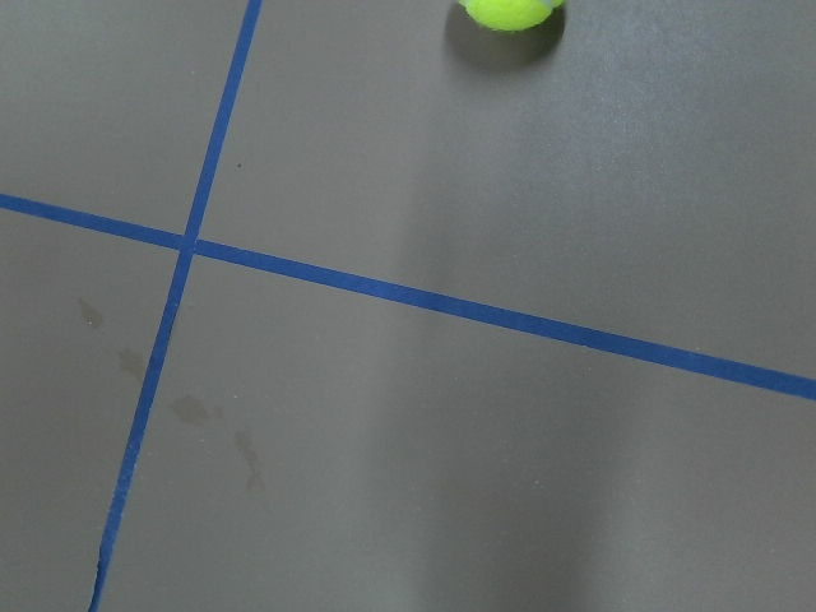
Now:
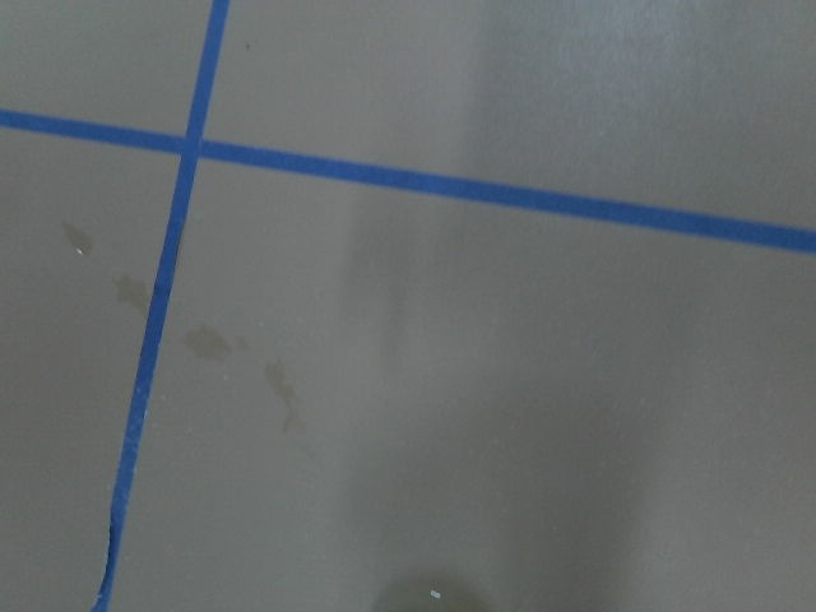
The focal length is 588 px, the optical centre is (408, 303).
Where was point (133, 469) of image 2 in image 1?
[121, 514]
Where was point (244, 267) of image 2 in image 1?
[224, 347]
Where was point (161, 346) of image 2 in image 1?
[152, 409]
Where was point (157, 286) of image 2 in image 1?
[152, 358]
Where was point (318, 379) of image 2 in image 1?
[279, 446]
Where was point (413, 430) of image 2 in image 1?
[355, 495]
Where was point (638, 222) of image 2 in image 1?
[545, 332]
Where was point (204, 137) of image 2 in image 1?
[199, 237]
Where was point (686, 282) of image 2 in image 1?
[582, 385]
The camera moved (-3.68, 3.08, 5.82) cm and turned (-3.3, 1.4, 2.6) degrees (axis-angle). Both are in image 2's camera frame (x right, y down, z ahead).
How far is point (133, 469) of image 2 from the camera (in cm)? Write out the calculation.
Same point in image 1: (121, 514)
Lens distortion: small
Without the rotation = (121, 514) rotated by (3.3, -1.4, -2.6) degrees = (118, 492)
Parallax in y = 492 - 469 = 23 px
Pixels from centre = 492 - 303 = 189 px
Depth = (focal length * move down - pixels from centre * move ahead) / parallax = (588 * 3.08 - 189 * 5.82) / 23 = (1811.04 - 1099.98) / 23 = 711.06 / 23 = 30.9 cm
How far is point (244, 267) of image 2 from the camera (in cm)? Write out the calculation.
Same point in image 1: (224, 347)
Lens distortion: small
Without the rotation = (224, 347) rotated by (3.3, -1.4, -2.6) degrees = (210, 322)
Parallax in y = 322 - 267 = 55 px
Pixels from centre = 322 - 303 = 19 px
Depth = (focal length * move down - pixels from centre * move ahead) / parallax = (588 * 3.08 - 19 * 5.82) / 55 = (1811.04 - 110.58) / 55 = 1700.46 / 55 = 30.9 cm
